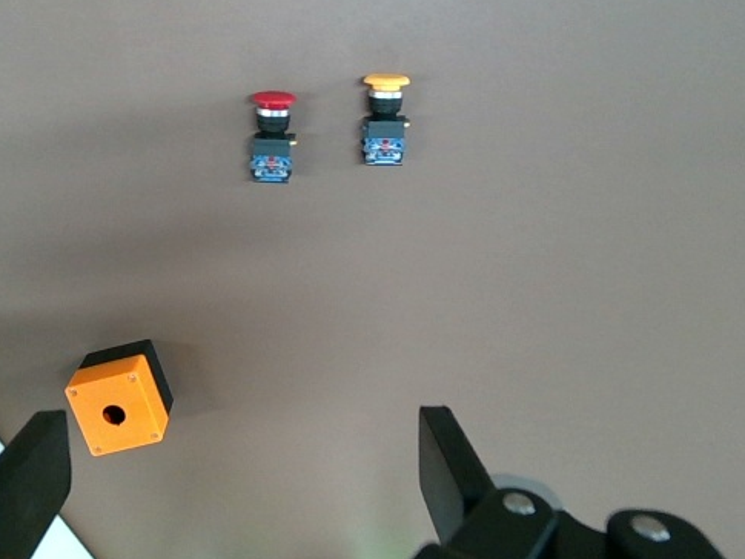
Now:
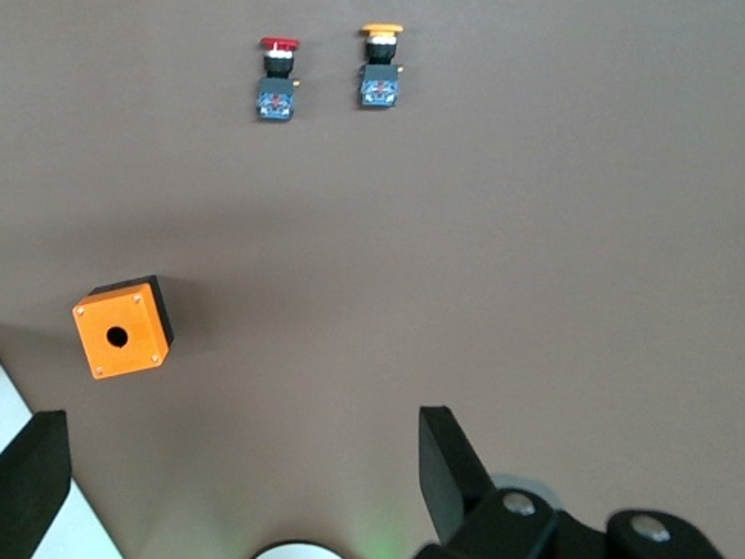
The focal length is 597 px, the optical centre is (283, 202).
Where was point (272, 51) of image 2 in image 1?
[265, 110]
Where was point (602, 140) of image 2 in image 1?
[623, 187]
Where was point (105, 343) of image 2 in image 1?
[101, 421]
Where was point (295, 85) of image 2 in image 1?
[292, 144]
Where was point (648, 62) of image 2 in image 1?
[676, 103]
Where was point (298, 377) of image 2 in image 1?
[304, 433]
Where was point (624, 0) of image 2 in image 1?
[651, 38]
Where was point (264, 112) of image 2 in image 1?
[260, 175]
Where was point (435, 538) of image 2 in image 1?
on the gripper
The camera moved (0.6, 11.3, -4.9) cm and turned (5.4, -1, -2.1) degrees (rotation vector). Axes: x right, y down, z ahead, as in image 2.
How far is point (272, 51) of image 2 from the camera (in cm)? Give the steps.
Match in image 1: (265, 110)
Lens distortion: small
With the camera's turn undone = (265, 110) rotated by (-5.4, 1, 2.1) degrees = (278, 167)
Shift in y = 167 − 51 = 116 px
Pixels from centre = 167 − 202 = -35 px
Depth = (focal length × move down − pixels from centre × move ahead) ÷ shift = (597 × 11.3 − (-35) × (-4.9)) ÷ 116 = (6746.1 − 171.5) ÷ 116 = 6574.6 ÷ 116 = 56.7 cm
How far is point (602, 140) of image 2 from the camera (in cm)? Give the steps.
Match in image 1: (623, 187)
Lens distortion: small
With the camera's turn undone = (623, 187) rotated by (-5.4, 1, 2.1) degrees = (637, 256)
Shift in y = 256 − 140 = 116 px
Pixels from centre = 256 − 202 = 54 px
Depth = (focal length × move down − pixels from centre × move ahead) ÷ shift = (597 × 11.3 − 54 × (-4.9)) ÷ 116 = (6746.1 − (-264.6)) ÷ 116 = 7010.7 ÷ 116 = 60.4 cm
